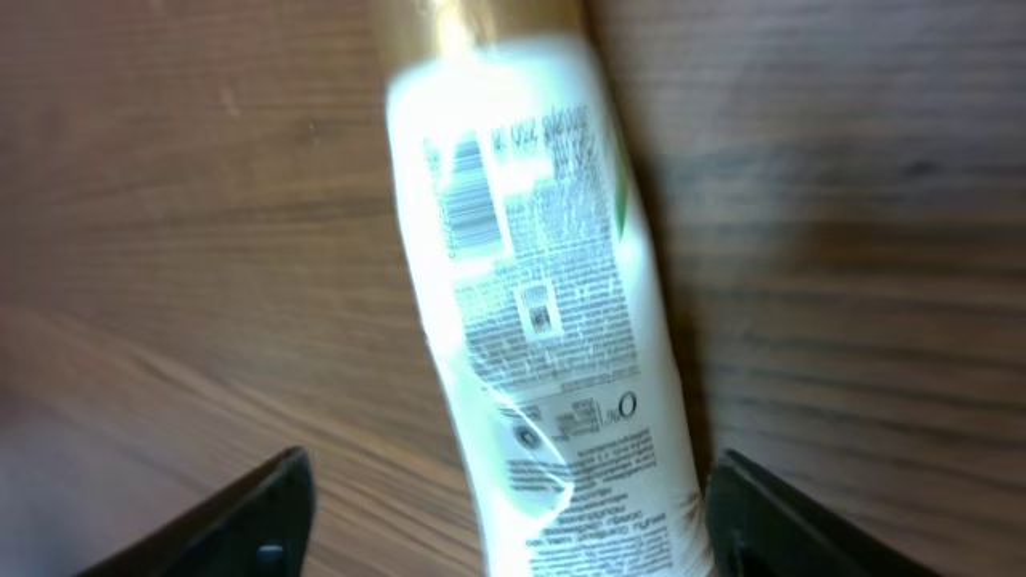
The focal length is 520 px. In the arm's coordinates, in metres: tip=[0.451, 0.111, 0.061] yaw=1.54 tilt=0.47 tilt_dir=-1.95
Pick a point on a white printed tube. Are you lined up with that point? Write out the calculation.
White printed tube: at (525, 226)
Going straight down, the gripper lands at: (559, 412)
Error right in the image: about -0.010 m
Error up in the image: about 0.042 m
Image right, in the arm's axes = (cos(yaw), sin(yaw)) = (cos(1.54), sin(1.54)) = (0.031, 1.000)
Image up, in the arm's axes = (-sin(yaw), cos(yaw)) = (-1.000, 0.031)
Move = error right * image right + error up * image up = -0.010 * (0.031, 1.000) + 0.042 * (-1.000, 0.031) = (-0.042, -0.009) m
Goal = tip + move = (0.451, 0.111) + (-0.042, -0.009) = (0.409, 0.102) m
Distance to move = sqrt((-0.042)^2 + (-0.009)^2) = 0.043 m
Lined up (within 0.02 m)? 0.043 >= 0.02, so no
